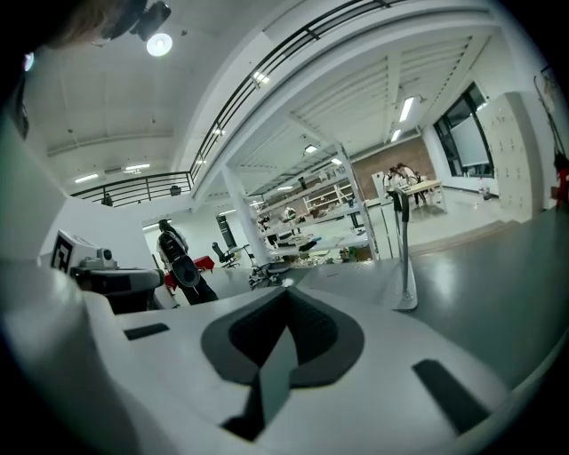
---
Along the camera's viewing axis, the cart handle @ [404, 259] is 59 cm out.
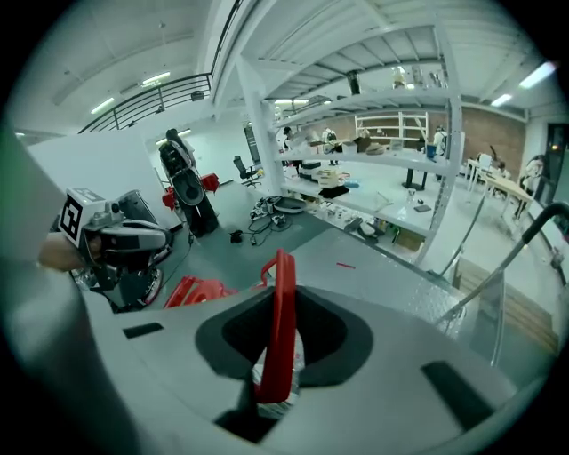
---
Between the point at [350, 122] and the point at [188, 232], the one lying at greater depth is the point at [350, 122].
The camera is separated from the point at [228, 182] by 505 cm.
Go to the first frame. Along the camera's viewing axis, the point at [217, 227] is 584 cm out.
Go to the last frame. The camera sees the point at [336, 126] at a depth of 574 cm.
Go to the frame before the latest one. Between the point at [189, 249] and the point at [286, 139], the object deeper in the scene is the point at [189, 249].
